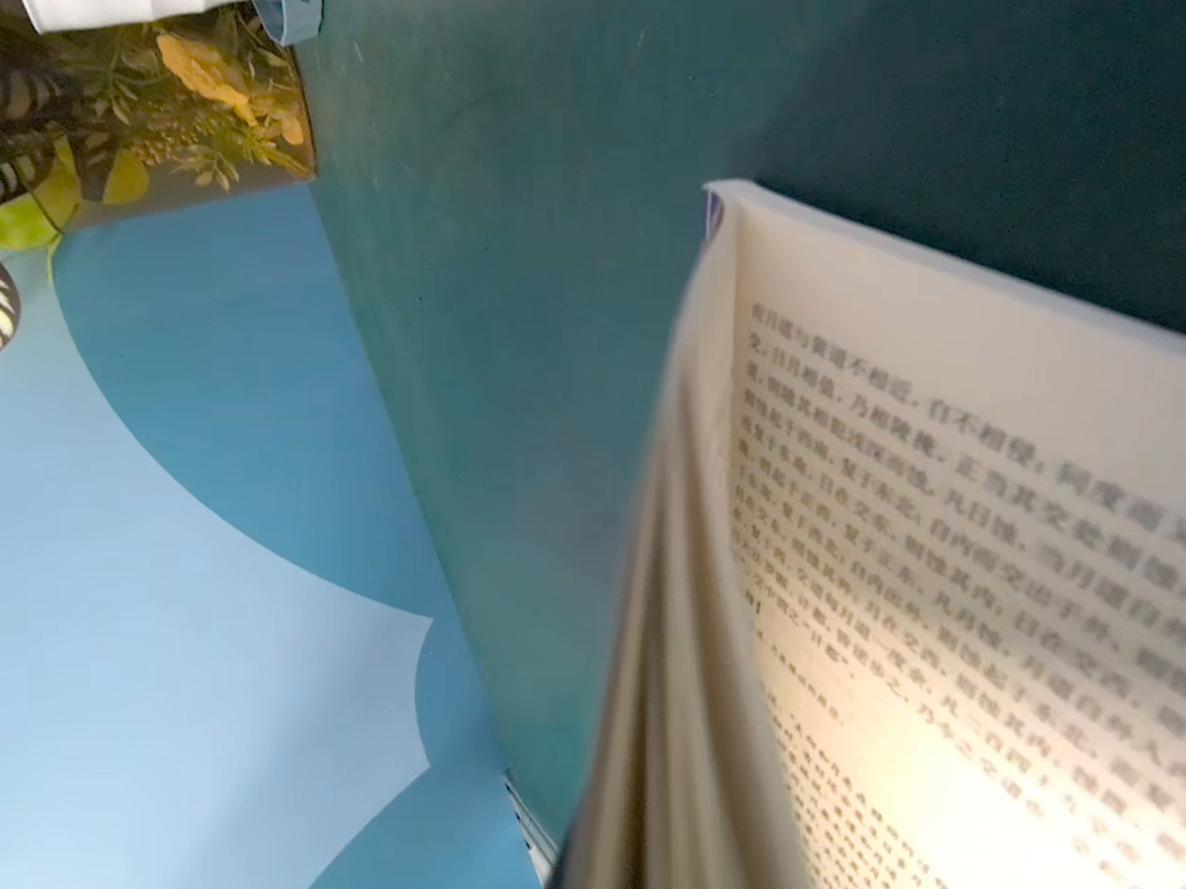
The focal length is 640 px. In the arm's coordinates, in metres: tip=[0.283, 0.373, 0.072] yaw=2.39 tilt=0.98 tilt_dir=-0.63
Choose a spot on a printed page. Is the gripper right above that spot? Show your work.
Printed page: at (1149, 598)
Going straight down, the gripper lands at: (893, 640)
Offset right in the picture ≈ 0.030 m
Offset up in the picture ≈ 0.035 m
Picture right, in the arm's axes = (cos(yaw), sin(yaw)) = (cos(2.39), sin(2.39)) = (-0.731, 0.683)
Picture up, in the arm's axes = (-sin(yaw), cos(yaw)) = (-0.683, -0.731)
Move = offset right × picture right + offset up × picture up = 0.030 × (-0.731, 0.683) + 0.035 × (-0.683, -0.731) = (-0.046, -0.005) m
Goal = tip + move = (0.283, 0.373) + (-0.046, -0.005) = (0.237, 0.368) m
Length of the move = √((-0.046)² + (-0.005)²) = 0.046 m
Lined up (within 0.02 m)? 0.046 ≥ 0.02, so no
